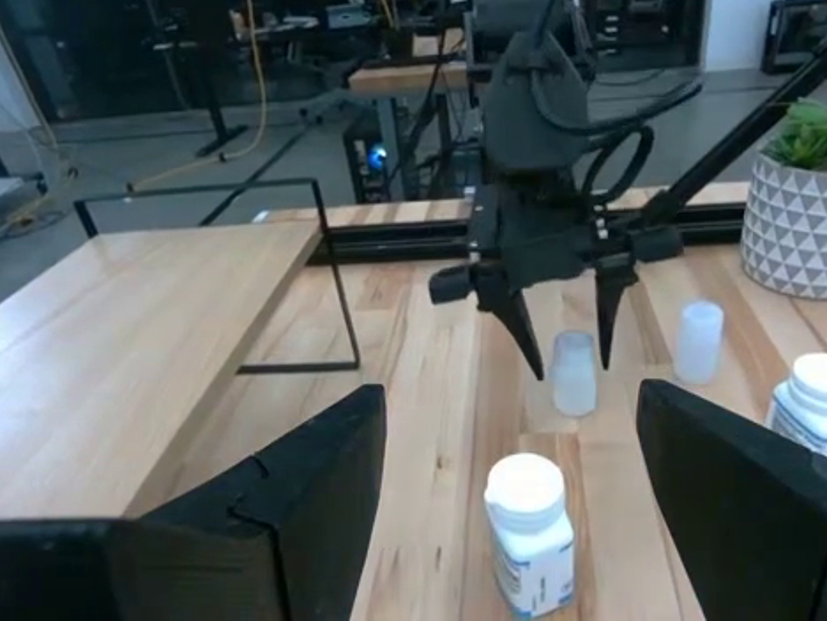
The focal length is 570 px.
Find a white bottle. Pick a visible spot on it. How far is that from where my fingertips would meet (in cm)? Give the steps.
Where the fingertips would meet: pixel (510, 409), depth ≈ 11.0 cm
White bottle: pixel (525, 494), depth ≈ 28.7 cm
Ahead = object depth − fingertip depth = 28.7 − 11.0 = 17.7 cm
Right of the fingertips ≈ 2.4 cm
Down from the fingertips ≈ 7.4 cm
Distance = √(ahead² + right² + down²) = √(17.7² + 2.4² + 7.4²) = 19.3 cm
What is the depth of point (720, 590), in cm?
7.9
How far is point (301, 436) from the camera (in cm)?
8.1
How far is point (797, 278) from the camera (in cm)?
54.7
